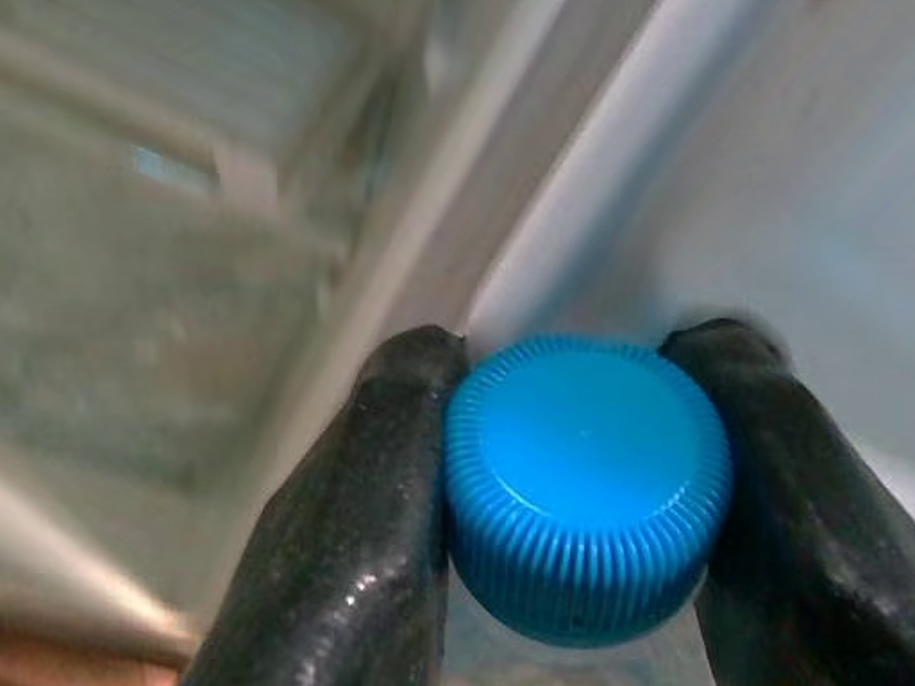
the blue-capped bottle est. width:
27 mm
